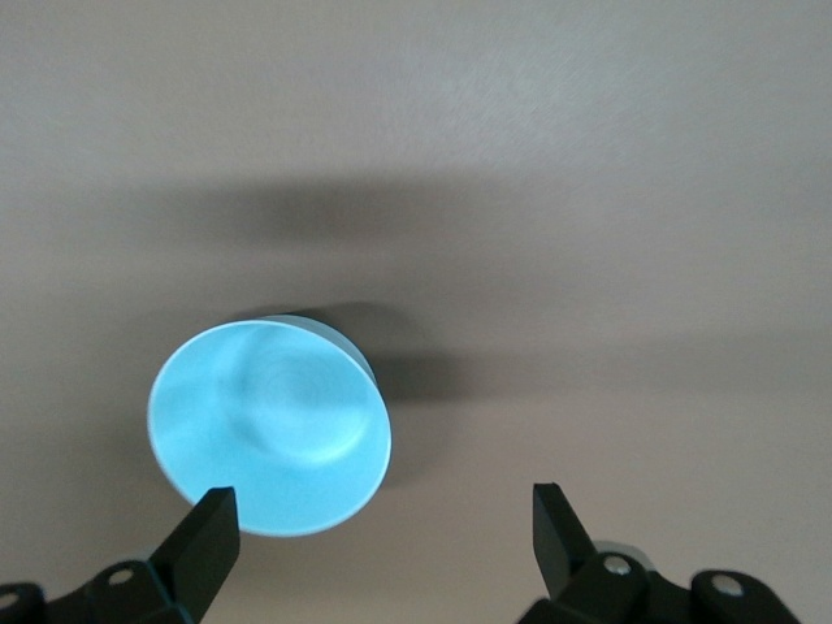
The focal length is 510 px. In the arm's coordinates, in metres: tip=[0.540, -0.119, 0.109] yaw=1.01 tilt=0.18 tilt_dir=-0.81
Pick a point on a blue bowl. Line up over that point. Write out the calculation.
Blue bowl: pixel (269, 427)
Spot straight below the gripper: (406, 360)
Gap right in the picture ≈ -0.081 m
Gap up in the picture ≈ -0.042 m
Picture right, in the arm's axes = (cos(yaw), sin(yaw)) = (cos(1.01), sin(1.01)) = (0.532, 0.847)
Picture up, in the arm's axes = (-sin(yaw), cos(yaw)) = (-0.847, 0.532)
Move = gap right × picture right + gap up × picture up = -0.081 × (0.532, 0.847) + (-0.042) × (-0.847, 0.532) = (-0.008, -0.091) m
Target = tip + move = (0.540, -0.119) + (-0.008, -0.091) = (0.532, -0.210) m
Length of the move = √((-0.008)² + (-0.091)²) = 0.091 m
Lined up before the move (within 0.02 m)? 0.091 ≥ 0.02, so no
